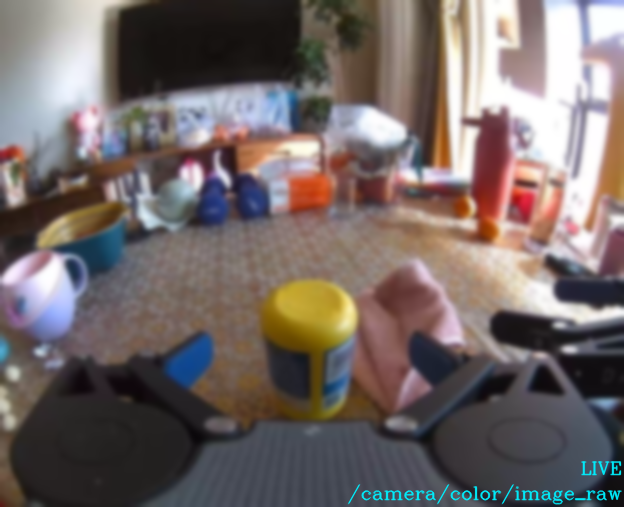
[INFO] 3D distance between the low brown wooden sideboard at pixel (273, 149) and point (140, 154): 2.6 feet
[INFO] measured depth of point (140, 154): 5.1 feet
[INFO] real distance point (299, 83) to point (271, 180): 4.6 feet
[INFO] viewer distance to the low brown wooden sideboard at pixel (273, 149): 5.6 feet
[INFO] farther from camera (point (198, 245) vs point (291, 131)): Point (291, 131)
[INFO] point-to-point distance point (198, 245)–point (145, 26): 6.0 feet
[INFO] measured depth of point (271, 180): 1.9 feet
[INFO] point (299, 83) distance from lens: 5.5 feet
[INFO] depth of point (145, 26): 4.3 feet
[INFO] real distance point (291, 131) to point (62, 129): 5.4 feet
